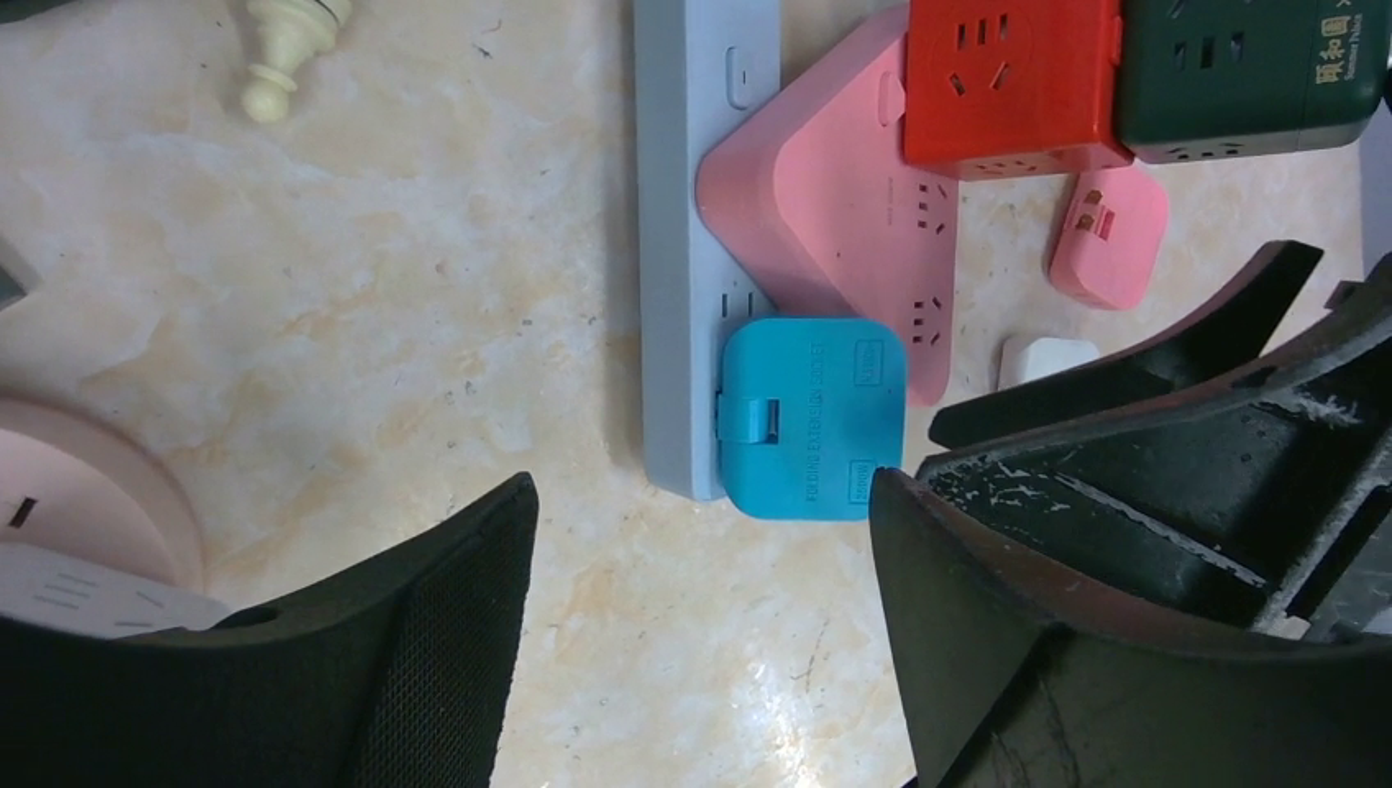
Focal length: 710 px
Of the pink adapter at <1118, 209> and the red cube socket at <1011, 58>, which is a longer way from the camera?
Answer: the pink adapter
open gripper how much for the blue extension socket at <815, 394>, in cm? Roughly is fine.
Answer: About 6 centimetres.
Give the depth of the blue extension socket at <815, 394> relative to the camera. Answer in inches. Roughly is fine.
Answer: Depth: 9 inches.
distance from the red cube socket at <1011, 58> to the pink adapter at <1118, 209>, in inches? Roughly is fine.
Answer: Approximately 6 inches.
